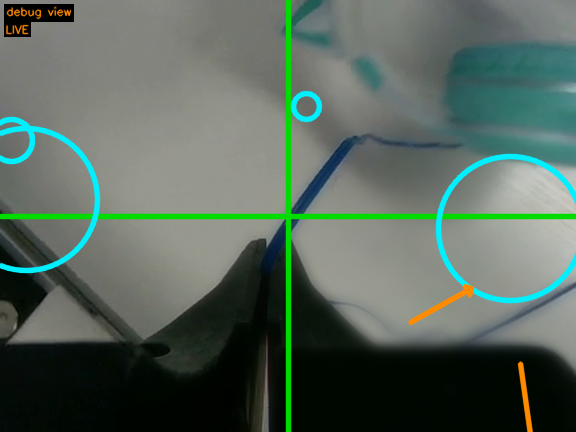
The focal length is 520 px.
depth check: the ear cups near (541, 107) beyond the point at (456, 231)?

no

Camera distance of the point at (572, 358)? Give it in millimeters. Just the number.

355

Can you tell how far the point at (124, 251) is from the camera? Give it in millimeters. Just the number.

409

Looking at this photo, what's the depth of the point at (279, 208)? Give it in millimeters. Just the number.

391

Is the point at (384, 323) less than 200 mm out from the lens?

no

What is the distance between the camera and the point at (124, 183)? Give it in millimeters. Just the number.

412

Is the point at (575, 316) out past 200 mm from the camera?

yes

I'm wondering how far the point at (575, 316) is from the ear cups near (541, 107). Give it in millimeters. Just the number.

213

